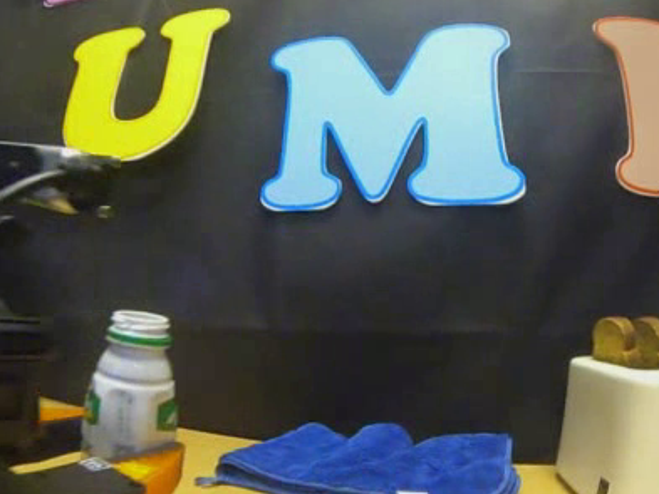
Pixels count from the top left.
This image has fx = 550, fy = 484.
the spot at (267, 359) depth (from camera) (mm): 709
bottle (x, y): (129, 402)
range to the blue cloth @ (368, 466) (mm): 493
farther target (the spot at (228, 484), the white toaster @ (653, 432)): spot at (228, 484)
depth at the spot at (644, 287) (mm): 617
